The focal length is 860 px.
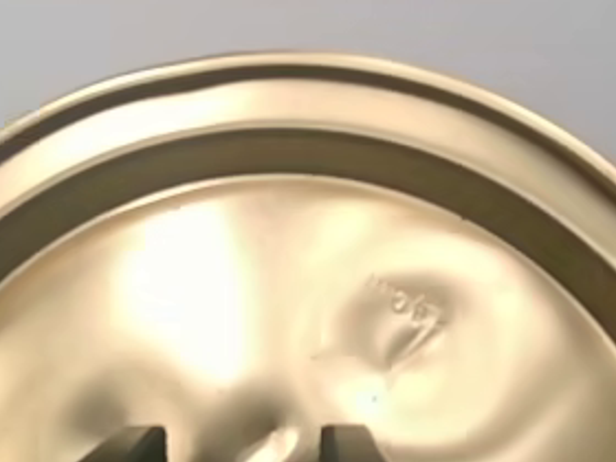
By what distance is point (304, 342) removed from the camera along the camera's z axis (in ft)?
0.443

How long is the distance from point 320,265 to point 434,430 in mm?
31

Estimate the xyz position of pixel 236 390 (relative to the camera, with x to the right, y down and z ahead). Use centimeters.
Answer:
(-1.1, 2.5, 13.4)

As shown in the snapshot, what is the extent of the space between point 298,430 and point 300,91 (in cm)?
5.3

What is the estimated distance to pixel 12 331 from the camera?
0.140 meters

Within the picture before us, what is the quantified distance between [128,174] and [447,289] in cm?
5.4

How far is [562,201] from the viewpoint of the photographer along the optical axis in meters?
0.130

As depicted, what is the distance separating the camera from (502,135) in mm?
131

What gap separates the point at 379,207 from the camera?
138 millimetres

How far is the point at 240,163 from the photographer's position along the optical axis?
0.139 meters

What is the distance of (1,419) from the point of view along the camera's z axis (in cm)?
14.0

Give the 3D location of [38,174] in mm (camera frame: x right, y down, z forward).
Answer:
(-42, -9, 137)

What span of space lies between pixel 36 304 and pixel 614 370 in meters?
0.093

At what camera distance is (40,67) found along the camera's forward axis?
295 mm

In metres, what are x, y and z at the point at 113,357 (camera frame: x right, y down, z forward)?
(-0.031, 0.020, 0.138)

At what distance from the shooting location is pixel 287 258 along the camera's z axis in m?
0.138

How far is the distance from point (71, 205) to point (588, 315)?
0.084m
